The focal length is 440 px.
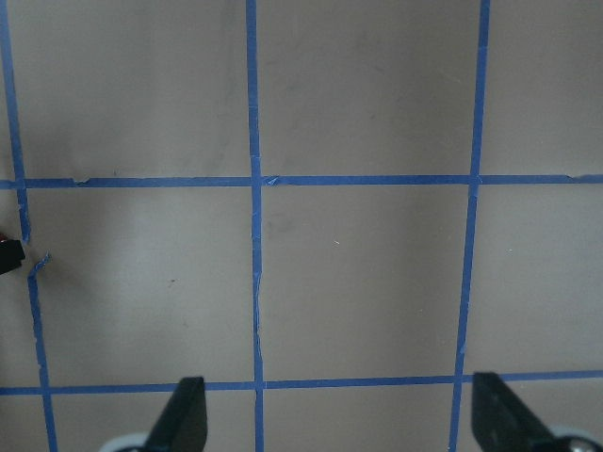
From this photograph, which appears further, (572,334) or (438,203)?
(572,334)

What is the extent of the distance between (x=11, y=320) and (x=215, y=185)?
0.270 m

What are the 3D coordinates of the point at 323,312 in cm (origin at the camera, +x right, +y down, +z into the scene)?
(2.3, 9.6, 49.3)

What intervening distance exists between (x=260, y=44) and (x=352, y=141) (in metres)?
0.133

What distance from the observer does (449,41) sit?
441 mm

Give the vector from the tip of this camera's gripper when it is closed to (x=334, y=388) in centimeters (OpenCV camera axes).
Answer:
(2.4, 13.1, 35.3)

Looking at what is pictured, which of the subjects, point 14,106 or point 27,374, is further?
point 27,374

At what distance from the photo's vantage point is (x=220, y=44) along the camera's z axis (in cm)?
43.1

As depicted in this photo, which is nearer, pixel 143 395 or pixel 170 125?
pixel 170 125

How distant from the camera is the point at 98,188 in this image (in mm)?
453

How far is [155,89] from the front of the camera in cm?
43.7

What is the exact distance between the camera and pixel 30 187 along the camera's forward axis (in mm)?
449

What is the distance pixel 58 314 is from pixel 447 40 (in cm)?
50.2

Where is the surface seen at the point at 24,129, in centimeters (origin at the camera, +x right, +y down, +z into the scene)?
(-28.0, -9.8, 43.8)

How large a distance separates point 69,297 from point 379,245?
342mm

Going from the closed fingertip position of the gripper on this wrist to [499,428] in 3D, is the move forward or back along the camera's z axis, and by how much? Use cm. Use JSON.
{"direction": "back", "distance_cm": 3.6}

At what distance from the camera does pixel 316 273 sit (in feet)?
1.587

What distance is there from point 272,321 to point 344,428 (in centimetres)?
16.3

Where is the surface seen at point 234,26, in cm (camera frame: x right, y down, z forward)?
(-6.7, -19.7, 42.9)

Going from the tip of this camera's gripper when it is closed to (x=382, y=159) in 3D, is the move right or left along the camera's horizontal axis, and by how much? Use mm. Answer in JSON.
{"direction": "right", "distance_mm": 72}

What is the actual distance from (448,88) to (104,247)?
0.398 metres

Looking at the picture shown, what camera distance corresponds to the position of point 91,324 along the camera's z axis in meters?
0.482

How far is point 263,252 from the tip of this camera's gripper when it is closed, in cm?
32.2

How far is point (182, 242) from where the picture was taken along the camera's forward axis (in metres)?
0.469

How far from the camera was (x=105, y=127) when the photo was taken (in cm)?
44.2
